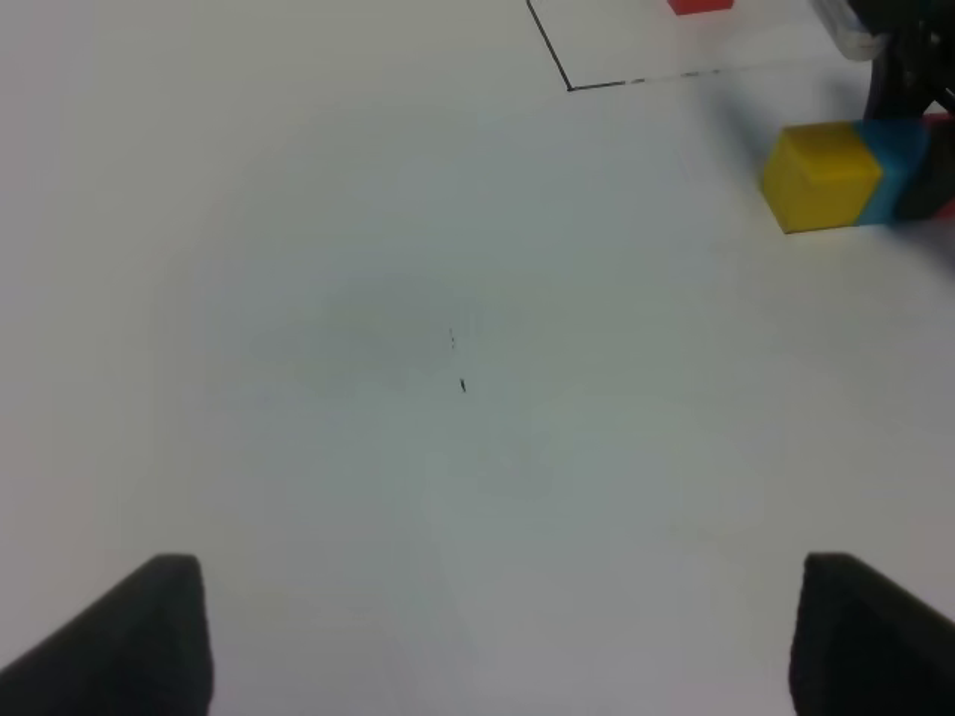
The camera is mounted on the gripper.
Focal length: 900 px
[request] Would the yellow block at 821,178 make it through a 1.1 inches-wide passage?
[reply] no
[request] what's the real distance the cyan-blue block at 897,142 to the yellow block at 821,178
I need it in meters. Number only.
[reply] 0.050
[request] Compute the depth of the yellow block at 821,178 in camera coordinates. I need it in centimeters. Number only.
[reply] 44.4
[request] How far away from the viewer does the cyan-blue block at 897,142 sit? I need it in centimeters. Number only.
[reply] 45.8
